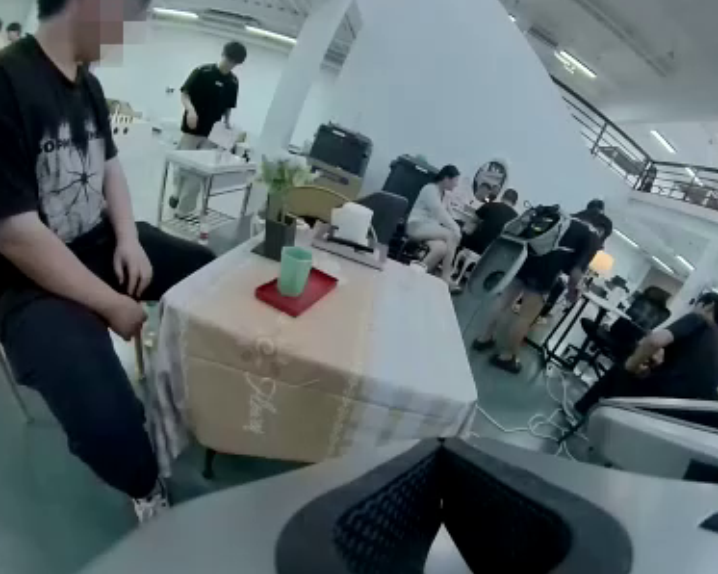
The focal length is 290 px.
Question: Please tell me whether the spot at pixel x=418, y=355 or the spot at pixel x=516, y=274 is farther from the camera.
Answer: spot at pixel x=516, y=274

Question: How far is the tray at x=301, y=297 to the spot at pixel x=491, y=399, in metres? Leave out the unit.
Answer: 1.42

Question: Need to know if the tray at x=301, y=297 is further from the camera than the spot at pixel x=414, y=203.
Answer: nope

